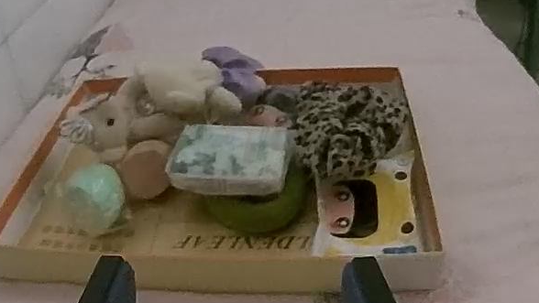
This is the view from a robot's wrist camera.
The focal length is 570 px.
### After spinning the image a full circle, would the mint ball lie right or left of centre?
left

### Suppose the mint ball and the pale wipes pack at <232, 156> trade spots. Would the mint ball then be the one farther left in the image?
no

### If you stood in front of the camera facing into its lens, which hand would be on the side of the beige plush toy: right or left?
right

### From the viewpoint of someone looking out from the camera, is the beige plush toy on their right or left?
left

